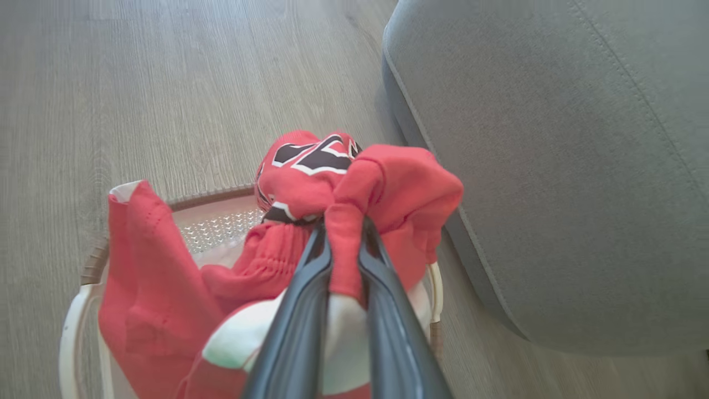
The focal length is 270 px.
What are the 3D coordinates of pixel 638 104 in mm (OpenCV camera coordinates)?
(254, -77, 227)

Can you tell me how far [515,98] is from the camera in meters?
0.289

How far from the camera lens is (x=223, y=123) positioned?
44.1 centimetres

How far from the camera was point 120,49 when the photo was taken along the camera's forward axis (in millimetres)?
427

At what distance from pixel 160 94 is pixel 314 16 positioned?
372 millimetres

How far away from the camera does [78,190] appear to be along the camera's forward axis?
341 mm

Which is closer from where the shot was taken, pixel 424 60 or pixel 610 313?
pixel 610 313

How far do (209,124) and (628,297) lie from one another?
0.565 m

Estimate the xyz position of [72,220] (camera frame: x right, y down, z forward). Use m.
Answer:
(-0.352, 0.037, 0.327)

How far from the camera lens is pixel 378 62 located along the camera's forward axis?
61.7 centimetres

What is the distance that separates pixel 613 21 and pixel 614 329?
0.307m

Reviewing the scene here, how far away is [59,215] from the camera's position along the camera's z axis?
1.061 ft

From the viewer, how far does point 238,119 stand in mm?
452

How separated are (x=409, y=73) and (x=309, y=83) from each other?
209 mm

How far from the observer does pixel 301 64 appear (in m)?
0.541

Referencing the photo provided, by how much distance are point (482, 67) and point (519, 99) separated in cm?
6.0

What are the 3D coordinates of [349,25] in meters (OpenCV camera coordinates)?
(-0.008, -0.388, 0.632)

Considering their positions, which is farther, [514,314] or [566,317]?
[514,314]

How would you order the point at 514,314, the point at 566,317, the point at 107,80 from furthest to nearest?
1. the point at 107,80
2. the point at 514,314
3. the point at 566,317

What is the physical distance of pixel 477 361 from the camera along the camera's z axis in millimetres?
440

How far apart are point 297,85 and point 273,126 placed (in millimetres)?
107

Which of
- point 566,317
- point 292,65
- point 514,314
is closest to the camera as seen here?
point 566,317

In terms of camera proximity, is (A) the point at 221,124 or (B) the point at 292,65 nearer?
(A) the point at 221,124
